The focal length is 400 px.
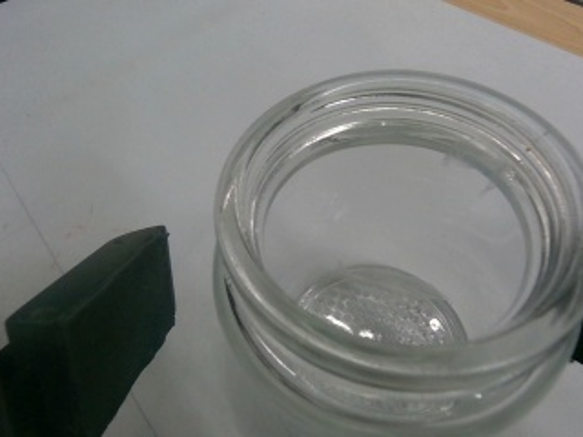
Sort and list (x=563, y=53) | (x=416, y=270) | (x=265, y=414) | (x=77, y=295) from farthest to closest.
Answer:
(x=563, y=53), (x=416, y=270), (x=265, y=414), (x=77, y=295)

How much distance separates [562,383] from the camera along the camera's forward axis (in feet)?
0.434

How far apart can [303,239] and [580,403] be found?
12.0 cm

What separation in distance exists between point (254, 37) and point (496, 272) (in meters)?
0.218

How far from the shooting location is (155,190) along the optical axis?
0.206m

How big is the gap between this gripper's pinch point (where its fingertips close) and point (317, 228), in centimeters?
7.2

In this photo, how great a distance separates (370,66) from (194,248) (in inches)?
6.20

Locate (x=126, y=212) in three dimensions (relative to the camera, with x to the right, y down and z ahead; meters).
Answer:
(-0.080, -0.003, 0.200)

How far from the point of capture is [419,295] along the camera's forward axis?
158 millimetres

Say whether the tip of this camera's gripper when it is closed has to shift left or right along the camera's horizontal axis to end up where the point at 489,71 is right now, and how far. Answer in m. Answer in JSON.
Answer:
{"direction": "right", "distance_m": 0.103}

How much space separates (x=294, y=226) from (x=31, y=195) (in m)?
0.138

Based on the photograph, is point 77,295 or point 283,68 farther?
point 283,68

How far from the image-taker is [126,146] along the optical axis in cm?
22.6

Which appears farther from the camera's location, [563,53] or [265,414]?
[563,53]

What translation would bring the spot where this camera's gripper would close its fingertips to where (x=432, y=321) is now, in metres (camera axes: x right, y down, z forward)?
(0.037, 0.033, 0.037)

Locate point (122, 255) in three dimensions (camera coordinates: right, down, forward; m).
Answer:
(-0.030, 0.007, 0.074)

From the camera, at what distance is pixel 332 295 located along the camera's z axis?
6.39 inches

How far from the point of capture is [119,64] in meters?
0.272

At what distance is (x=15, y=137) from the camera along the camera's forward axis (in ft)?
0.787

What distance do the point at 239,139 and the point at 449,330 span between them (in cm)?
14.3

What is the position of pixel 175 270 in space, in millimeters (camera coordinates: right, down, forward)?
(-50, 23, 178)

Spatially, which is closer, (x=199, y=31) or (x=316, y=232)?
(x=316, y=232)

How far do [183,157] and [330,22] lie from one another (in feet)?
0.487

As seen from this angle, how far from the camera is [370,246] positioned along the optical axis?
17.5cm

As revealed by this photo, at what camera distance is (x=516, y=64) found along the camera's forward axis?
0.759 feet

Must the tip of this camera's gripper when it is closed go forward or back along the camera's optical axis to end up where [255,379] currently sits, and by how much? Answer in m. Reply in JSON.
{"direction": "forward", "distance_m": 0.031}

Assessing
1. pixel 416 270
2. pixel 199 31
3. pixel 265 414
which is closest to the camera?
pixel 265 414
